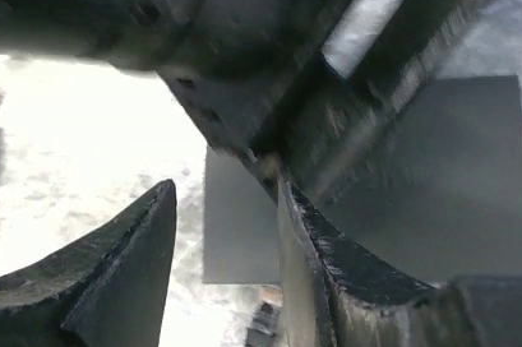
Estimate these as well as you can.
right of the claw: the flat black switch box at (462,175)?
Yes

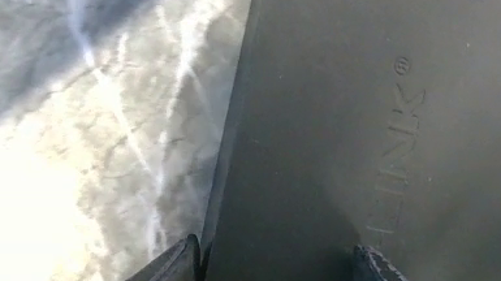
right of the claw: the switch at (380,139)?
Yes

